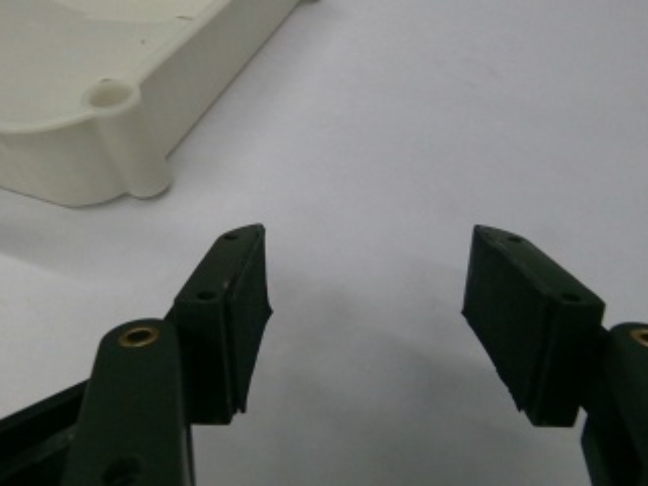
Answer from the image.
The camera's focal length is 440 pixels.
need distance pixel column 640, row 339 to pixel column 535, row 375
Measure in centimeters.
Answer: 1.7
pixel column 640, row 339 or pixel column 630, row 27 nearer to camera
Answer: pixel column 640, row 339
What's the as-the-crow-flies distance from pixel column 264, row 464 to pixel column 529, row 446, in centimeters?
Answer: 6.4
